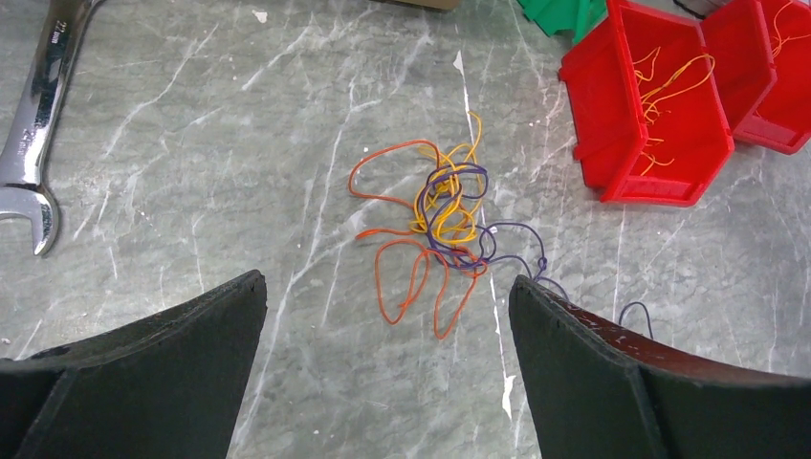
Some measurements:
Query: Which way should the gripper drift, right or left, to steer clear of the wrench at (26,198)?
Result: right
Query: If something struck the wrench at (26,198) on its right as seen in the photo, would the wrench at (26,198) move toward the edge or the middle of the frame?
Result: the edge
